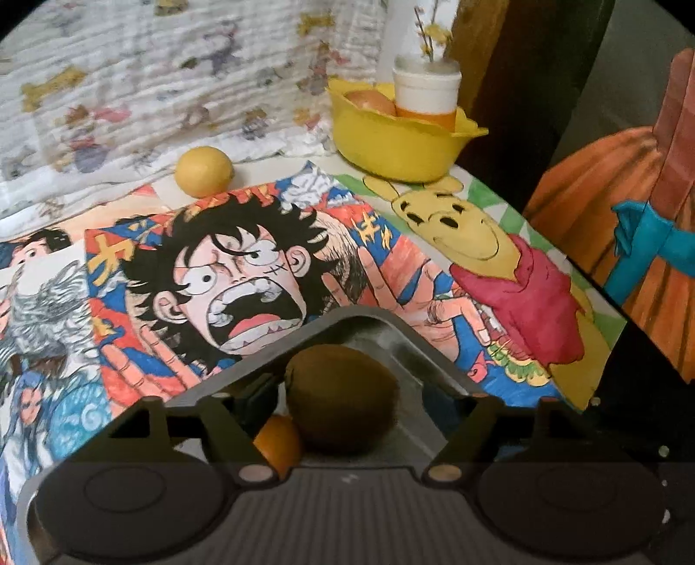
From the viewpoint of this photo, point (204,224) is 26.9 cm away.
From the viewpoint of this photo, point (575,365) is 24.7 cm away.
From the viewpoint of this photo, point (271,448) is 13.9 cm away.
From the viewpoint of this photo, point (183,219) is 27.0 cm away.
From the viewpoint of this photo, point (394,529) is 4.1 cm away.
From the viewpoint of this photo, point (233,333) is 20.9 cm away.
